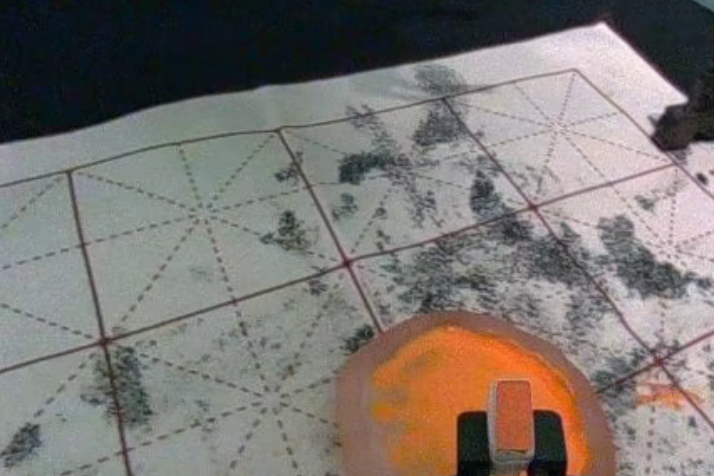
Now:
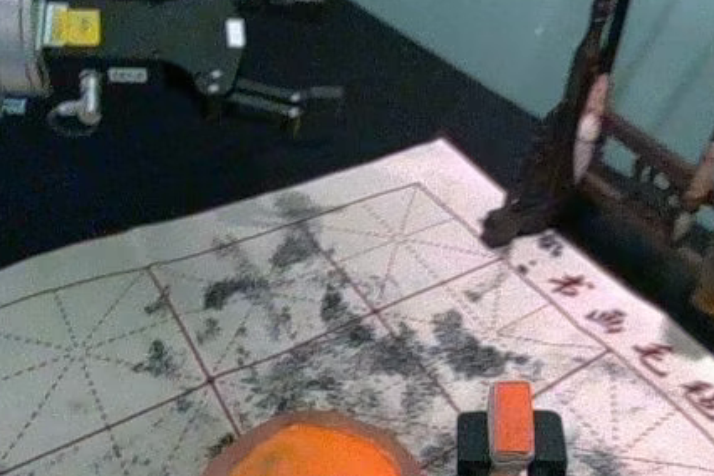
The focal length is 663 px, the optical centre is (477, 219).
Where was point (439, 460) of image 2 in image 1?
[612, 388]
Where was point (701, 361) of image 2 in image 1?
out of view
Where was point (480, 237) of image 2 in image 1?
[651, 137]
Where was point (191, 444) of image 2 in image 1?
[326, 333]
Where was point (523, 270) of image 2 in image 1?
[703, 180]
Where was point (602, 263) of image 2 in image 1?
out of view
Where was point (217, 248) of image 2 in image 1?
[352, 118]
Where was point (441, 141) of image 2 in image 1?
[603, 25]
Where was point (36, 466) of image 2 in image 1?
[157, 334]
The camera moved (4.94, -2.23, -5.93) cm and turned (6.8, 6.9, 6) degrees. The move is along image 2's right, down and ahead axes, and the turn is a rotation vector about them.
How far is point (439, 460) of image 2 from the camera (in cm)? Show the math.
Match in image 1: (612, 388)
Lens distortion: small
With the camera's turn undone = (612, 388) rotated by (-6.8, -6.9, -6) degrees = (555, 459)
Parallax in x = 555 - 439 = 116 px
Pixels from centre = 555 - 477 = 78 px
Depth = (focal length * move right - pixels from centre * move ahead) / parallax = (663 * 4.94 - 78 * (-5.93)) / 116 = (3275.22 - (-462.54)) / 116 = 3737.76 / 116 = 32.2 cm
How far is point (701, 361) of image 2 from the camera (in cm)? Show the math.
Match in image 1: out of view, so can't triangulate
Depth by eye ≈ 38.7 cm
